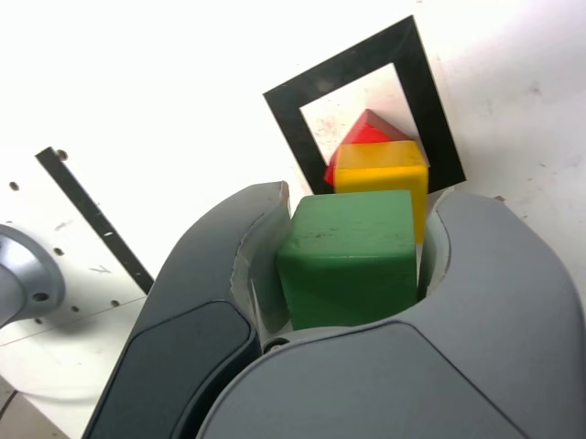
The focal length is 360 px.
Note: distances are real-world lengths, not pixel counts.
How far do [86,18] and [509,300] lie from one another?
27.6 cm

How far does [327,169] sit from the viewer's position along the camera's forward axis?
0.24 m

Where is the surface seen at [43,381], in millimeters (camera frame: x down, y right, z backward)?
(199, -303, -434)

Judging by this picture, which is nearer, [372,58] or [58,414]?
[372,58]

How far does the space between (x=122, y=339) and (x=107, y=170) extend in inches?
7.53

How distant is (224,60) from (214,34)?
0.63 inches

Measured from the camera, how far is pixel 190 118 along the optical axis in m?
0.24

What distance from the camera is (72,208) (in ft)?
0.98

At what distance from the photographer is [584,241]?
0.783ft

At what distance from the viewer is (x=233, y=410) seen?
0.175 feet

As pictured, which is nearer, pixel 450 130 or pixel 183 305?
pixel 183 305

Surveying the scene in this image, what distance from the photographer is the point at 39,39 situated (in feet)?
0.78

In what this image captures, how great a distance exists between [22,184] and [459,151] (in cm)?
34.0

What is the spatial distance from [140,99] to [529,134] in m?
0.25

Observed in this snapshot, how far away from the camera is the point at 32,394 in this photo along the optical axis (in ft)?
1.49

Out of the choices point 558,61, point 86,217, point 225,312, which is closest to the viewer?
point 225,312

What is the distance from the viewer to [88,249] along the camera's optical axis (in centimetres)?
31.8

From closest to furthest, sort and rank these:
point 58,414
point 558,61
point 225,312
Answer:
point 225,312 → point 558,61 → point 58,414

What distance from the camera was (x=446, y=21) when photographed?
195mm

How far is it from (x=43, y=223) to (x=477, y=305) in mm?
354

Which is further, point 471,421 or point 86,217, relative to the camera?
point 86,217

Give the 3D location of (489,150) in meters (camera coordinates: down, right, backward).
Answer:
(-0.044, 0.125, -0.222)

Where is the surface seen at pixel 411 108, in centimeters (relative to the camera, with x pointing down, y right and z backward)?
(-6.9, 7.5, -21.9)
